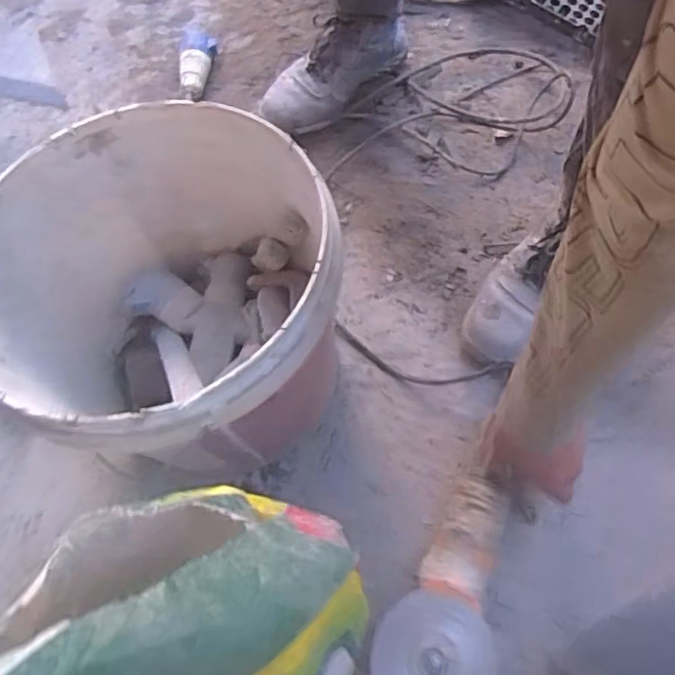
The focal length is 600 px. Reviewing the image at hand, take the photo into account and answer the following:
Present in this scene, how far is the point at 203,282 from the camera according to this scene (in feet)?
2.593

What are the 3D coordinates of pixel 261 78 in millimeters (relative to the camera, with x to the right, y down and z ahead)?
(-126, -450, 984)

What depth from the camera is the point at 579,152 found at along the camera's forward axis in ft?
2.016

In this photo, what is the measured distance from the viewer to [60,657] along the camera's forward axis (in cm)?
32.8

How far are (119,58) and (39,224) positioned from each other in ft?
2.004

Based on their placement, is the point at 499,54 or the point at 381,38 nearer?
the point at 381,38

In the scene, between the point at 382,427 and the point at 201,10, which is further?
the point at 201,10

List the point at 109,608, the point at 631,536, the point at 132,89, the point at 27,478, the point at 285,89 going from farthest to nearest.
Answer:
1. the point at 132,89
2. the point at 285,89
3. the point at 27,478
4. the point at 631,536
5. the point at 109,608

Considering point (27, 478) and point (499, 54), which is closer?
point (27, 478)

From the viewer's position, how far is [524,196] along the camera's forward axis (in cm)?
85.7

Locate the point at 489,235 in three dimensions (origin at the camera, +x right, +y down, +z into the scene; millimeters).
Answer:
(221, -153, 834)

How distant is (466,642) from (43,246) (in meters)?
0.537

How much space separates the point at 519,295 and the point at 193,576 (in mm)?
502

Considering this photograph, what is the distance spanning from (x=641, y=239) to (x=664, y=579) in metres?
0.496

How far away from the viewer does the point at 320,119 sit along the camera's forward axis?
0.879 m

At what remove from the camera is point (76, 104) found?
1.019 meters

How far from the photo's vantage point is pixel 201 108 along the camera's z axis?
1.812 ft

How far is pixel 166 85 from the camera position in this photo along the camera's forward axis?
39.51 inches

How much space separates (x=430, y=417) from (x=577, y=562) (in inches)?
8.41

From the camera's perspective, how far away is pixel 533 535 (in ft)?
2.285

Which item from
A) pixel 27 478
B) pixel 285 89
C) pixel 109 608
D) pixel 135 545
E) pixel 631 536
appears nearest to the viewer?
pixel 109 608

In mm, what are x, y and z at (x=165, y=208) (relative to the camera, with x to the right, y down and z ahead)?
(-189, -155, 692)

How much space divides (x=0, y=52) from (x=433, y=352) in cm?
94.5
